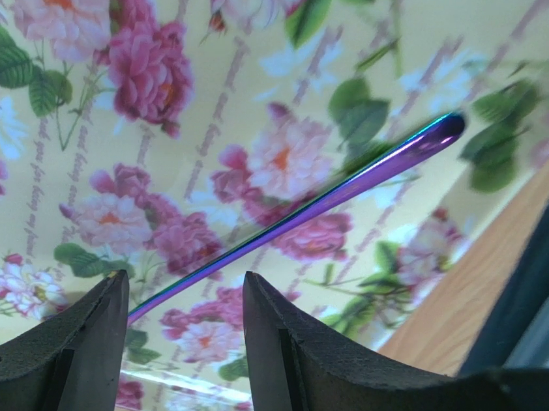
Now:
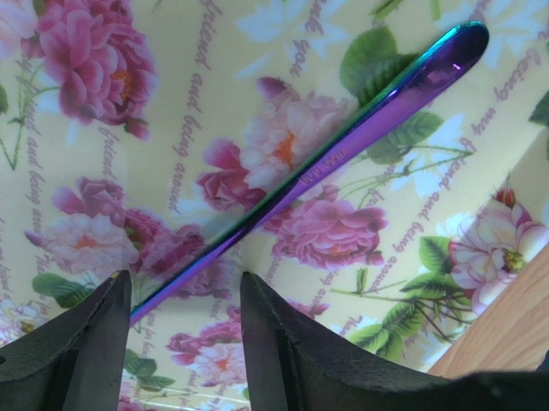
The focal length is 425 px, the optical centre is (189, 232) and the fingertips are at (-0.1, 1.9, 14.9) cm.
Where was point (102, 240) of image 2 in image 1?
[124, 218]
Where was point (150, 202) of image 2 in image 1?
[170, 189]
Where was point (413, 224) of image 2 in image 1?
[372, 229]
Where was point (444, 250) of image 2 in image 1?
[394, 254]
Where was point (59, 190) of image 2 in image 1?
[97, 172]
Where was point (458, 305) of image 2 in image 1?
[401, 299]
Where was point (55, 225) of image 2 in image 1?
[87, 201]
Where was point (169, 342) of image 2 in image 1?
[163, 316]
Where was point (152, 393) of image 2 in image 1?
[138, 366]
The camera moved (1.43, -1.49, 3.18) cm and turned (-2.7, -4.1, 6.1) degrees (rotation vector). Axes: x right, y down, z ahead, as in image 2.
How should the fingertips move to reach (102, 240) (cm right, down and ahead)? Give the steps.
Same point in image 1: (124, 218)
Lens distortion: small
With the camera's turn undone = (124, 218) rotated by (2.7, 4.1, -6.1) degrees = (153, 203)
Shift in x = 153 - 102 = 51 px
Pixels from centre = 153 - 189 = -36 px
Depth = (focal length * move right - pixels from centre * move ahead) / shift = (425 * 1.43 - (-36) * 3.18) / 51 = (607.75 - (-114.48)) / 51 = 722.23 / 51 = 14.2 cm
Right of the camera = (x - centre x) * depth / focal length = (102 - 189) * 14.2 / 425 = -2.9 cm
Down from the camera = (y - centre y) * depth / focal length = (240 - 232) * 14.2 / 425 = 0.3 cm
From the fingertips = (right, down, depth) - fingertips = (-2.9, 0.3, 14.2) - (-0.1, 1.9, 14.9) = (-2.8, -1.6, -0.7) cm
Between the fingers? maybe
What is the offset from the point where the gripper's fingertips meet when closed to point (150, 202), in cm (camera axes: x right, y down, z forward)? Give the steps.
Same point in image 1: (170, 189)
Lens distortion: small
With the camera's turn undone = (170, 189) rotated by (2.7, 4.1, -6.1) degrees = (195, 169)
Shift in x = 195 - 150 = 45 px
Pixels from centre = 195 - 189 = 6 px
Depth = (focal length * move right - pixels from centre * move ahead) / shift = (425 * 1.43 - 6 * 3.18) / 45 = (607.75 - 19.08) / 45 = 588.67 / 45 = 13.1 cm
Right of the camera = (x - centre x) * depth / focal length = (150 - 189) * 13.1 / 425 = -1.2 cm
Down from the camera = (y - centre y) * depth / focal length = (202 - 232) * 13.1 / 425 = -0.9 cm
From the fingertips = (right, down, depth) - fingertips = (-1.2, -0.9, 13.1) - (-0.1, 1.9, 14.9) = (-1.1, -2.8, -1.8) cm
Between the fingers? no
